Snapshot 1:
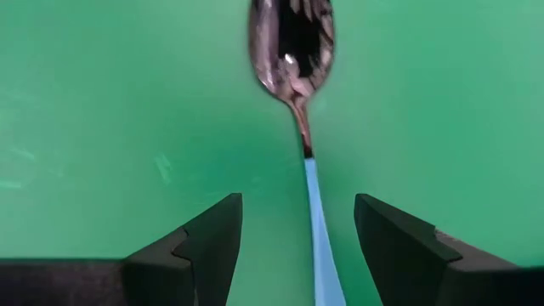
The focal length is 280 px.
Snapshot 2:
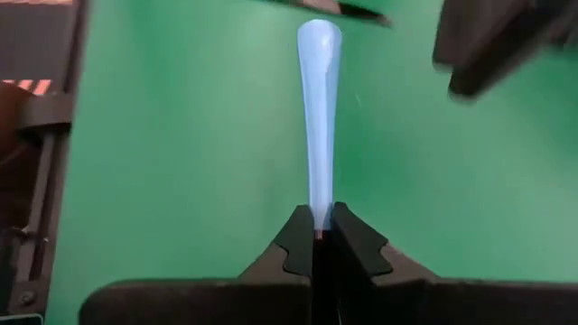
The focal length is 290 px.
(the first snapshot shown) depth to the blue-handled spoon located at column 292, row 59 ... 13.5 centimeters
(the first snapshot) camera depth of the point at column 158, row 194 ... 14.6 centimeters
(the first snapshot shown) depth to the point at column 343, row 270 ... 15.8 centimeters
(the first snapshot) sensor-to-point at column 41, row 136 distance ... 13.8 centimeters
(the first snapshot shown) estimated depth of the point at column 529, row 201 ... 16.1 centimeters
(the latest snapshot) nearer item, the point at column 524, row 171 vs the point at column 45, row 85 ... the point at column 45, row 85
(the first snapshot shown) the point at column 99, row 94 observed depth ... 13.8 centimeters
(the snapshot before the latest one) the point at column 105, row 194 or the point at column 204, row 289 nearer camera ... the point at column 204, row 289
